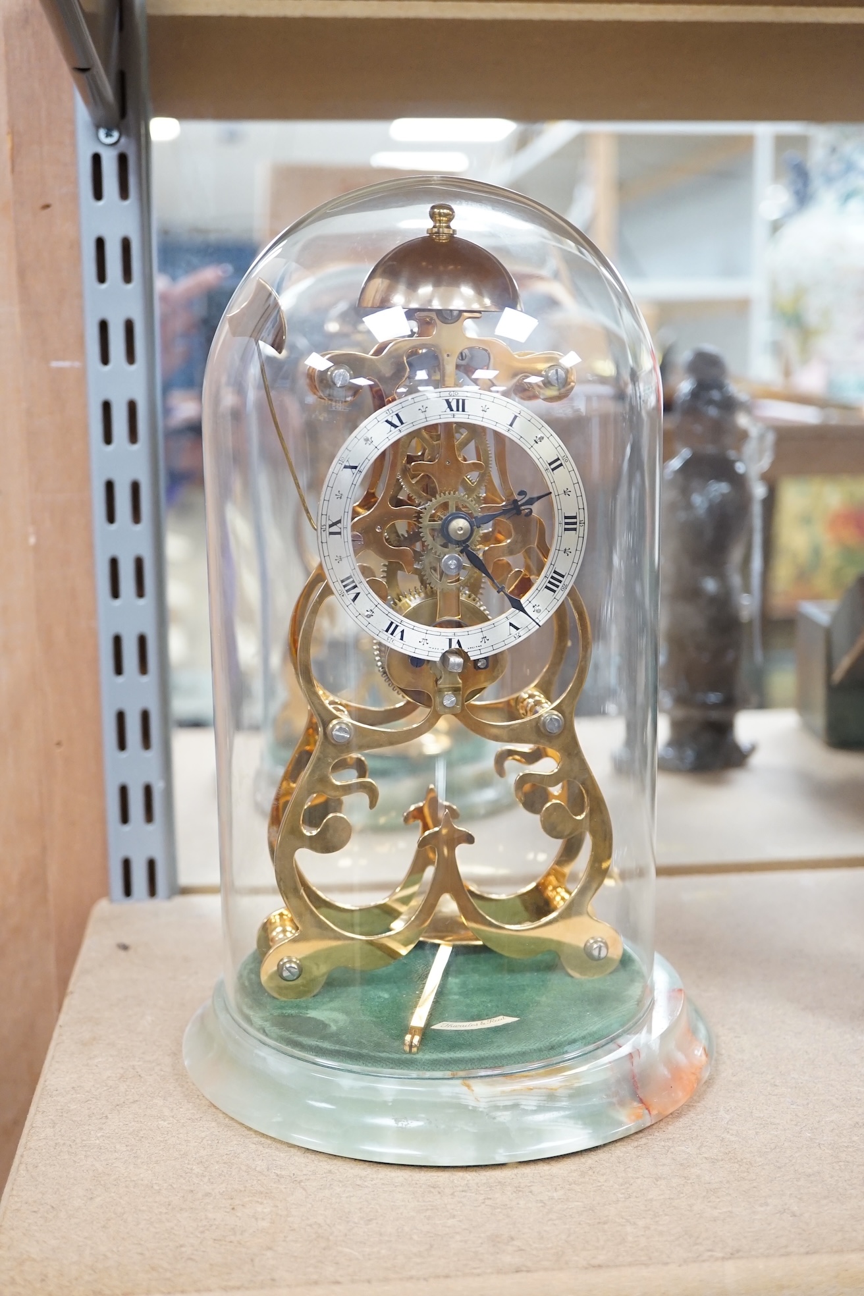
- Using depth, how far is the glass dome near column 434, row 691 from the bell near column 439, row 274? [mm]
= 153
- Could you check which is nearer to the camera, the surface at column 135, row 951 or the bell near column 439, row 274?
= bell near column 439, row 274
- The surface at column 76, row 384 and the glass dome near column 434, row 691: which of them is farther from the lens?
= surface at column 76, row 384
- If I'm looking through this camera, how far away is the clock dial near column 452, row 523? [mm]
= 672
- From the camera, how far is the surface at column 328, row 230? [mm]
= 740
